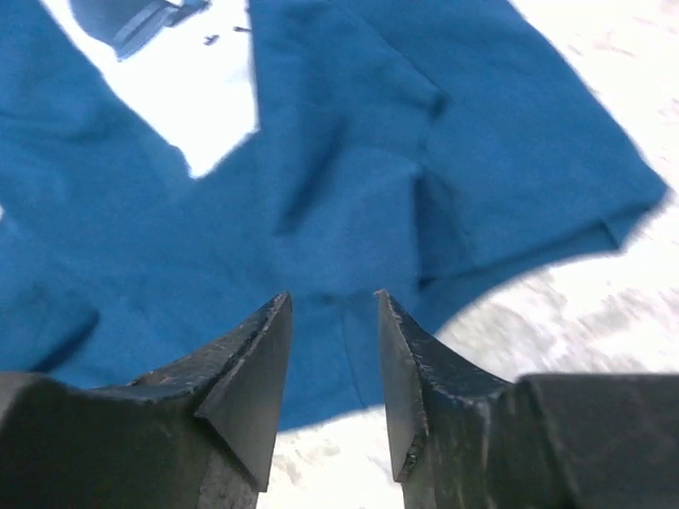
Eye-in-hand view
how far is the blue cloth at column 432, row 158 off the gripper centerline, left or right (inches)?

Roughly 2.0 in to the right for the blue cloth at column 432, row 158.

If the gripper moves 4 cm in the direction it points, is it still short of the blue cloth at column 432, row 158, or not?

Yes.

